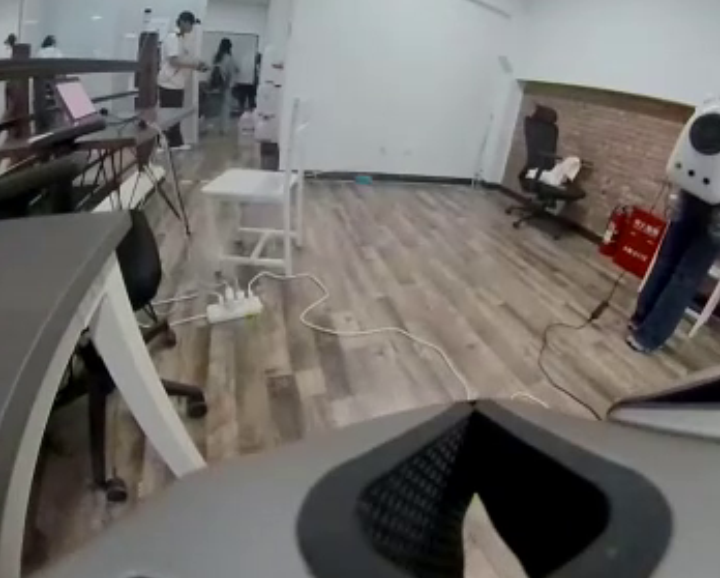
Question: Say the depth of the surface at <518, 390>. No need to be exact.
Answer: The distance between the camera and the surface at <518, 390> comes out to 1.1 metres.

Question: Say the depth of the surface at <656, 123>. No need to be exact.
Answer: The distance between the camera and the surface at <656, 123> comes out to 1.5 metres.

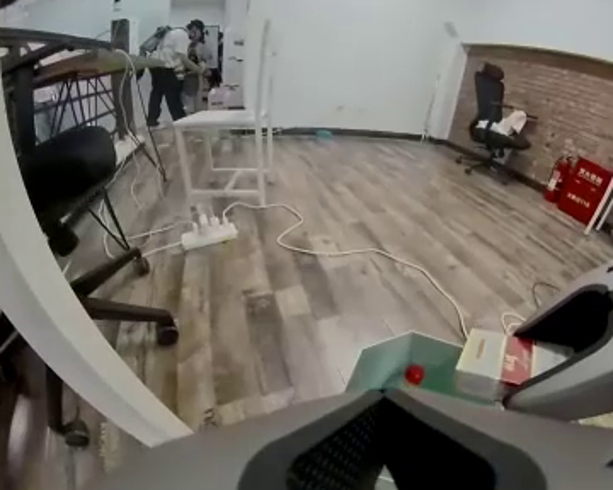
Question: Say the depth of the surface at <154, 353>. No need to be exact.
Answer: The distance between the camera and the surface at <154, 353> comes out to 0.6 metres.

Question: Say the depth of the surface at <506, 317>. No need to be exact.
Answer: The distance between the camera and the surface at <506, 317> comes out to 0.7 metres.

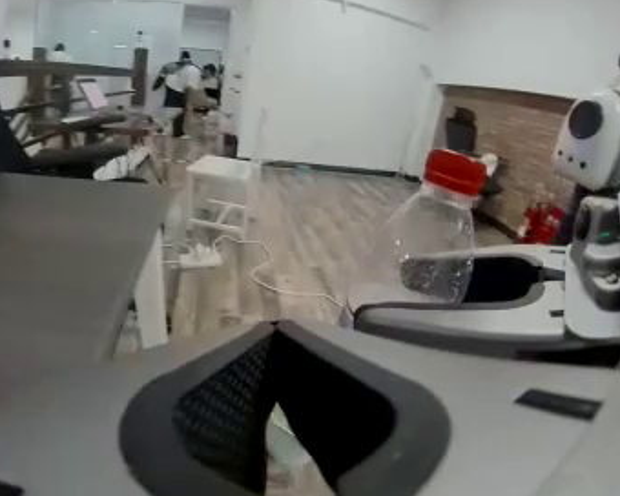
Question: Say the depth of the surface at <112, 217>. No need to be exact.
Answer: The distance between the camera and the surface at <112, 217> comes out to 0.3 metres.

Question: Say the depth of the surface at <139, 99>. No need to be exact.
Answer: The distance between the camera and the surface at <139, 99> comes out to 2.2 metres.

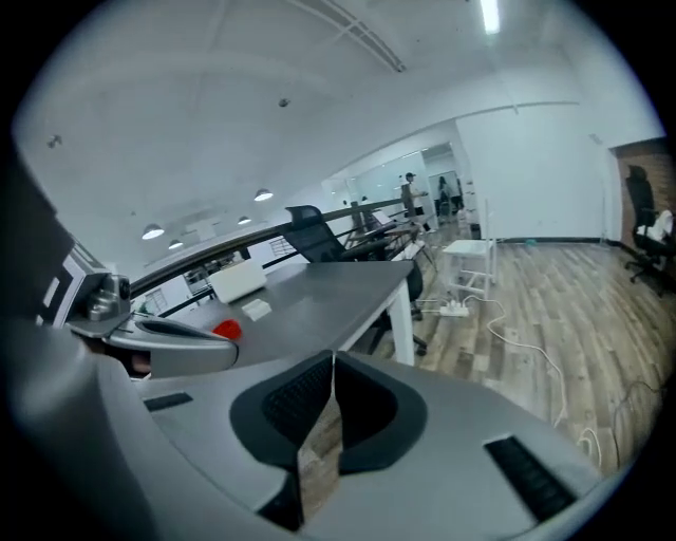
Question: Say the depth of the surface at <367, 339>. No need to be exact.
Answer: The distance between the camera and the surface at <367, 339> comes out to 1.2 metres.

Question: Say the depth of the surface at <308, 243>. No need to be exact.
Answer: The distance between the camera and the surface at <308, 243> comes out to 1.0 metres.

